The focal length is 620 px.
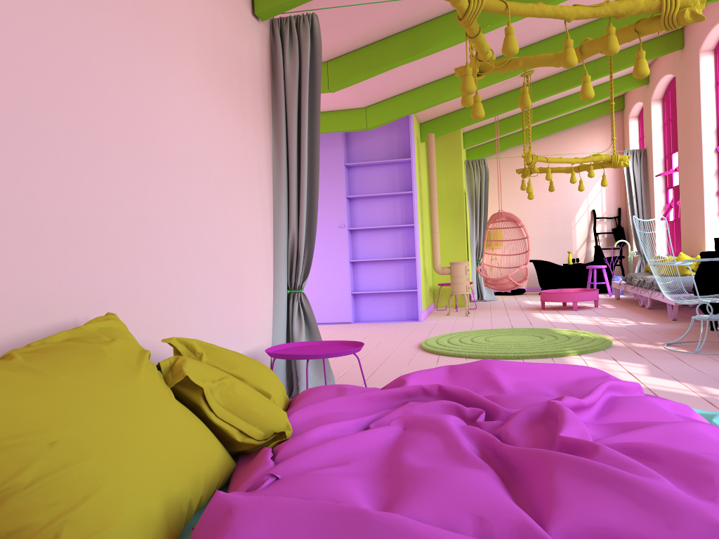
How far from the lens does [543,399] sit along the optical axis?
2.33 meters

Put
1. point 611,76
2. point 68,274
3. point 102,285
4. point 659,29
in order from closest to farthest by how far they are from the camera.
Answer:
point 68,274 → point 102,285 → point 659,29 → point 611,76

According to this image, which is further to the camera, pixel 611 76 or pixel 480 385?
pixel 611 76

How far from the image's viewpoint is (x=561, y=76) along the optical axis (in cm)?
958

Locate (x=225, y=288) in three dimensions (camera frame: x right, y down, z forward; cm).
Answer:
(-77, 7, 361)

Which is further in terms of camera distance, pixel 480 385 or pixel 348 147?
pixel 348 147

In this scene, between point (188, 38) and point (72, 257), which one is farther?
point (188, 38)

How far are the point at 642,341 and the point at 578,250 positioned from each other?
7844 mm

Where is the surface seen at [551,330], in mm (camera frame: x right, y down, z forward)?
(2129, 601, 6904)

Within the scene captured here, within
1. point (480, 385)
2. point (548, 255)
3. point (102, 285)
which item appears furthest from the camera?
point (548, 255)

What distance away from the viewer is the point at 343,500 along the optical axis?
4.88 feet

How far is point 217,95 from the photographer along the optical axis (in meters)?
3.61

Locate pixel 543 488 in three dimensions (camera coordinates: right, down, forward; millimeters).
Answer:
(454, 522, 1535)

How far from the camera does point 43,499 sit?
1.38 m

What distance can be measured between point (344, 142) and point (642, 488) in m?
8.14

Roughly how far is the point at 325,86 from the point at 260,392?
14.4 feet

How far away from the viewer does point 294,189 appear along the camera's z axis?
4.48 metres

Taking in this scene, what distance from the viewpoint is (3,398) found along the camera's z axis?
1.45 metres

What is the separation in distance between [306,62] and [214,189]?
56.9 inches

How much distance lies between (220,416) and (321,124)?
21.9 ft

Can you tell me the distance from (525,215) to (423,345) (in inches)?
328

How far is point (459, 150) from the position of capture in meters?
10.9

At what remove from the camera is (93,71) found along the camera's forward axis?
2453 mm
